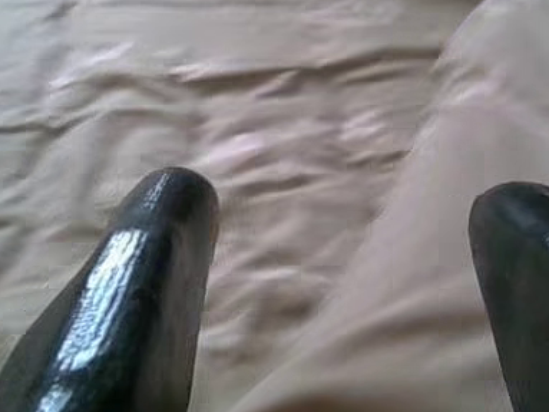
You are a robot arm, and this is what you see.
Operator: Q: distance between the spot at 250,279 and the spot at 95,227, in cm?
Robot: My estimate is 13.3cm.
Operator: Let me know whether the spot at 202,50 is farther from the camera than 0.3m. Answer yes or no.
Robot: yes
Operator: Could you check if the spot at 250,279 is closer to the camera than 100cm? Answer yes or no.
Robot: yes
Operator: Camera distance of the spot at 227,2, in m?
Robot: Approximately 0.751m.
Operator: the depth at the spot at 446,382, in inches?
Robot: I'd say 9.2in.
